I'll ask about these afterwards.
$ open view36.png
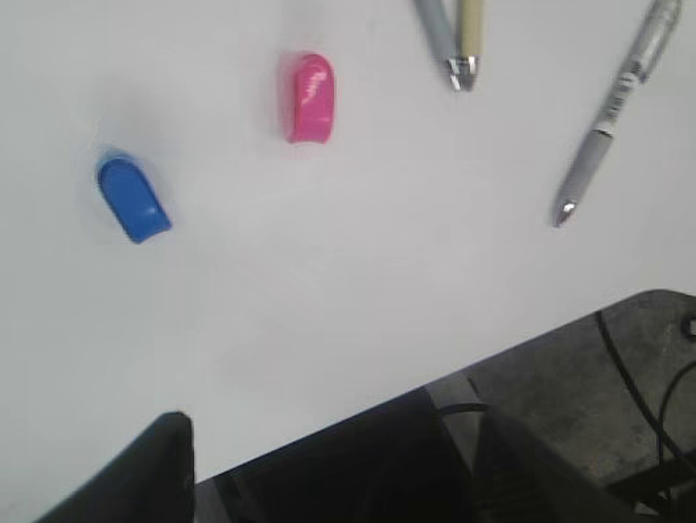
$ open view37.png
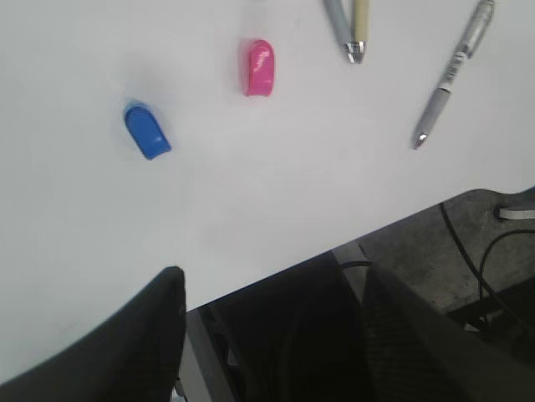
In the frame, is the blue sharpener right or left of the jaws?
left

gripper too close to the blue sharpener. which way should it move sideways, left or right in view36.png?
right

